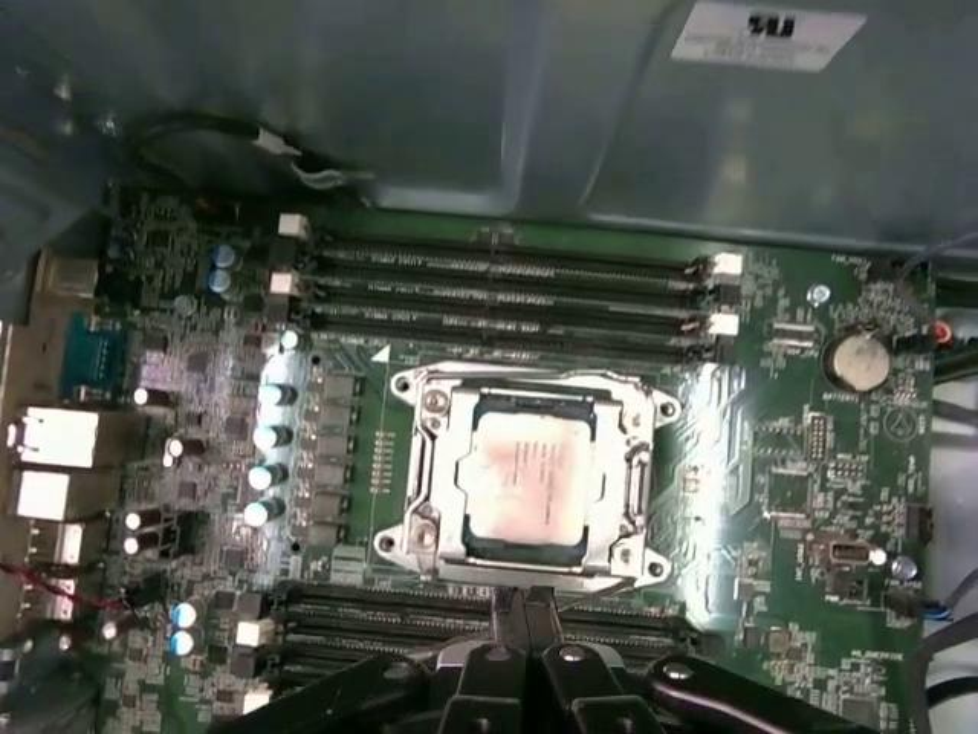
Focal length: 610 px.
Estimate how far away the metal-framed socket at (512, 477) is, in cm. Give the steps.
Physical size ≈ 8.3 cm
Endpoints: (409, 470), (648, 488)
Apparent size = √((648 − 409)² + (488 − 470)²) = 240 px
Distance from the camera = focal length × physical size / apparent size = 610 × 8.3 / 240 = 21.1 cm
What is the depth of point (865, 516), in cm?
21.5
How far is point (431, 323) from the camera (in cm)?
21.9
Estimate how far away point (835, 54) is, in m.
0.116
